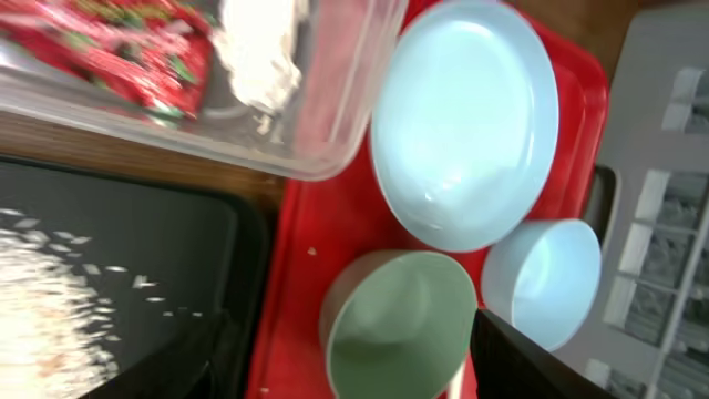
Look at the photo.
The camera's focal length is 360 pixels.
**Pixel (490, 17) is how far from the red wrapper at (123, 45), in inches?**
About 9.3 in, straight-line.

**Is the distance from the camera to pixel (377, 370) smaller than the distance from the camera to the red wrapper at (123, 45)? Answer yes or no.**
No

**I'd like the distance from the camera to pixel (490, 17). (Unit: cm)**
It's roughly 26.1 cm from the lens.

